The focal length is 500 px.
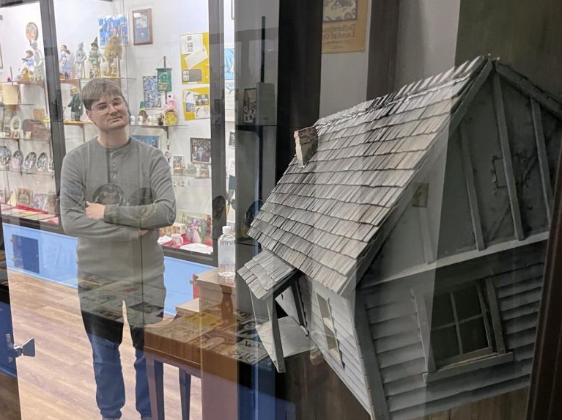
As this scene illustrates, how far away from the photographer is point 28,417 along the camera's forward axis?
50.5 inches

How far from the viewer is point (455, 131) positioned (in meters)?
0.44

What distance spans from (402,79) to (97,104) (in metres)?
0.79

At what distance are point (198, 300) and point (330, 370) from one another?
43 centimetres

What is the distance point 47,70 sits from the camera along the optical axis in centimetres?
115

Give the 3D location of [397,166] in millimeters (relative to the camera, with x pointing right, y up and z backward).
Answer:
(111, 42, -485)

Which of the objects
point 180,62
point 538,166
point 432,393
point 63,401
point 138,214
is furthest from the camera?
point 63,401

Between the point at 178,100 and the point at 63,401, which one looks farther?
the point at 63,401

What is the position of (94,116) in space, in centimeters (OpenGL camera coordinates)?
(-41, 20, -110)

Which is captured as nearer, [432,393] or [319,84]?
[432,393]

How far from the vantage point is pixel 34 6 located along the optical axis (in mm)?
1116

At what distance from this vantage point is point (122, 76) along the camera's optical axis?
1.03 metres

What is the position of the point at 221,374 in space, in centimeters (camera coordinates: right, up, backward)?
(-12, -34, -104)

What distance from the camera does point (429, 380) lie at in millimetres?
505

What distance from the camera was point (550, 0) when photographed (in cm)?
38

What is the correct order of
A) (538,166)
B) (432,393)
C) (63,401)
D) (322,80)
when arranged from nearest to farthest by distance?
1. (538,166)
2. (432,393)
3. (322,80)
4. (63,401)

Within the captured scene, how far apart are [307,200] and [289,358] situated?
0.92ft

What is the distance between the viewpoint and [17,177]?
1154 millimetres

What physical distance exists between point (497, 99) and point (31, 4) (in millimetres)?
1070

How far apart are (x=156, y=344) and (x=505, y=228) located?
932 millimetres

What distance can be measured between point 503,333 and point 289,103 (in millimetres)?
403

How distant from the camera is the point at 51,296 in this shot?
129cm

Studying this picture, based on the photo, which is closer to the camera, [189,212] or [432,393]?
[432,393]
